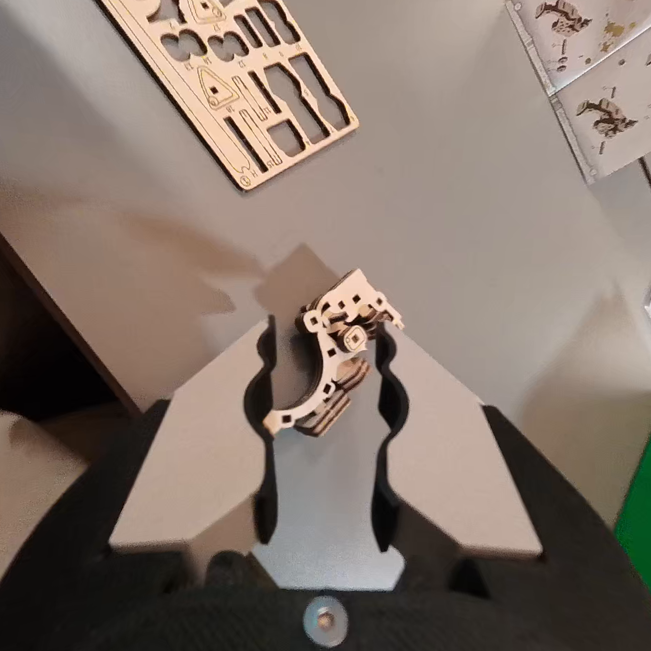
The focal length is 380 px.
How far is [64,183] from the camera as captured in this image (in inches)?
5.56

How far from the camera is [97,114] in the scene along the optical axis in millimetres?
153

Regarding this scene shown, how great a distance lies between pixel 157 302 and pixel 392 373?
3.80 inches

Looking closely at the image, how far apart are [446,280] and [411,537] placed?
0.194m

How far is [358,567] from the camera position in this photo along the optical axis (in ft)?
0.544

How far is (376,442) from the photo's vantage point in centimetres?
18.6

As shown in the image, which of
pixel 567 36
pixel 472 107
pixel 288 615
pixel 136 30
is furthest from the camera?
pixel 567 36

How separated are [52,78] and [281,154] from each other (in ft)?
0.293

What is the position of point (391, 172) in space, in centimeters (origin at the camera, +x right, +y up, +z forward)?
(3.9, 8.8, 23.4)

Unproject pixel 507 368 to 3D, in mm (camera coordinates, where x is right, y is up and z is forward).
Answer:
(121, -31, 254)

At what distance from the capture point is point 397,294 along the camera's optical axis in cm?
21.5

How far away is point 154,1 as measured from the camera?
17.4 cm

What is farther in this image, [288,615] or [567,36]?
[567,36]

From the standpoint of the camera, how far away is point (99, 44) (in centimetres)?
16.0

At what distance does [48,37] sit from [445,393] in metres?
0.187

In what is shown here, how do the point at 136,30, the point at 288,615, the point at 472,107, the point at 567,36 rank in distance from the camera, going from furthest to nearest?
the point at 567,36
the point at 472,107
the point at 136,30
the point at 288,615

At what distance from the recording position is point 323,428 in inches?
6.11

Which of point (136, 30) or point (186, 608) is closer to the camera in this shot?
point (186, 608)

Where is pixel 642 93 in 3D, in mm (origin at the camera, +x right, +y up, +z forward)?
(269, 193, 341)

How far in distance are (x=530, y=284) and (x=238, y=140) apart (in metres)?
0.228

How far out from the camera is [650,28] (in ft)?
1.074

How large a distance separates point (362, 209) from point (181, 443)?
16.9cm
